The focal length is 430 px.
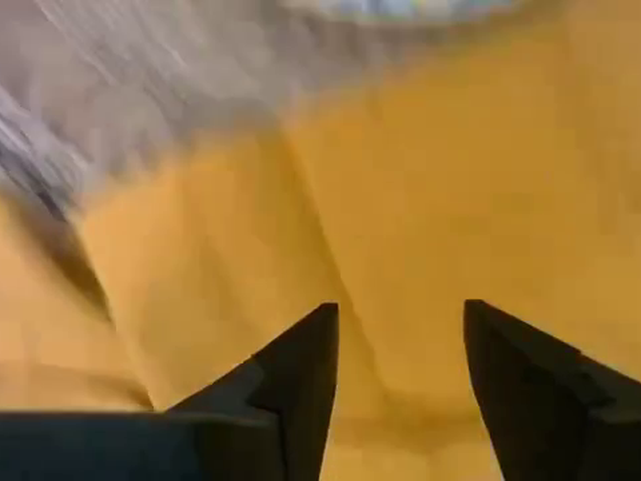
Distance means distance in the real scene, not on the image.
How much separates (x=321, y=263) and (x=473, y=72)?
99 mm

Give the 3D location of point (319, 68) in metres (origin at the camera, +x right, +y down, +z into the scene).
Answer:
(0.000, -0.069, 0.176)

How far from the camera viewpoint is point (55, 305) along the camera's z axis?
0.728ft

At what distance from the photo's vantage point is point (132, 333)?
214mm

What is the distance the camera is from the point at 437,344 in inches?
7.27

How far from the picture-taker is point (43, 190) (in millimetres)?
209

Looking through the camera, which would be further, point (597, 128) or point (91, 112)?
point (91, 112)

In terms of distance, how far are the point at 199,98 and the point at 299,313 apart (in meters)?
0.101

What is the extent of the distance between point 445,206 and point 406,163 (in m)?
0.024

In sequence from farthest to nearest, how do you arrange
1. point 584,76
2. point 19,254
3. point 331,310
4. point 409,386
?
point 19,254, point 409,386, point 584,76, point 331,310

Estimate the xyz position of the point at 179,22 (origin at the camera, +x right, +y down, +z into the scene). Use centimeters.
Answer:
(-5.7, -8.9, 18.4)

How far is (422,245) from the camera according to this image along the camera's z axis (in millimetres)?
178

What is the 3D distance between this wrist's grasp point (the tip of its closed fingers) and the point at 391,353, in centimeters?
8.8

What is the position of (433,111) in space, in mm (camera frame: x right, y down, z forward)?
(45, -51, 169)

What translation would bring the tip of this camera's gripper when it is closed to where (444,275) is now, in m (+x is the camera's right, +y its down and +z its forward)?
(0.031, -0.005, 0.071)

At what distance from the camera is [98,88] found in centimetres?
19.6

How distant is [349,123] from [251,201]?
0.053 m

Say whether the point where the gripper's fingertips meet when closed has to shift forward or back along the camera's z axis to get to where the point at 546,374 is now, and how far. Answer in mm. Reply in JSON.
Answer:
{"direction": "back", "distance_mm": 44}

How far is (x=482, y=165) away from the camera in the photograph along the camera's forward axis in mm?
168

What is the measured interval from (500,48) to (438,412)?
15.6cm

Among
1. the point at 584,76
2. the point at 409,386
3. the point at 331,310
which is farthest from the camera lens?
the point at 409,386

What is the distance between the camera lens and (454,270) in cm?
17.8

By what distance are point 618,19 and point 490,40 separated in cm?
4.8

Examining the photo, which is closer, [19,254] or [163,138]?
[163,138]

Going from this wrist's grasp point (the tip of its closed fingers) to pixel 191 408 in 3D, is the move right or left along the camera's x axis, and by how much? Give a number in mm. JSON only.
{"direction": "left", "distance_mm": 39}

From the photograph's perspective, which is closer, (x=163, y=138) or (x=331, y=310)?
(x=331, y=310)

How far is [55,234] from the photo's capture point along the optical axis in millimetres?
213
